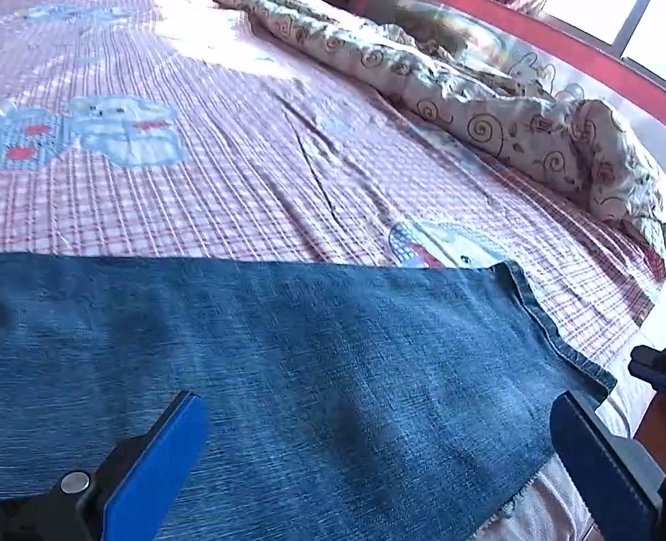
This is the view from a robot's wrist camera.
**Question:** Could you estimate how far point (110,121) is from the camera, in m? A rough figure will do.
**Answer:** about 0.33 m

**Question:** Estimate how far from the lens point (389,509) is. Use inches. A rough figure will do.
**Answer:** about 6 in

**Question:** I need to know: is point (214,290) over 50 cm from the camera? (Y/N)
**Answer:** N

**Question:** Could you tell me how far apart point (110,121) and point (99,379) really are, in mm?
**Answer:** about 276 mm

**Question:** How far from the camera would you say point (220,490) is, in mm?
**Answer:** about 143 mm

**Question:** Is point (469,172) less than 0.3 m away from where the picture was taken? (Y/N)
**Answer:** N

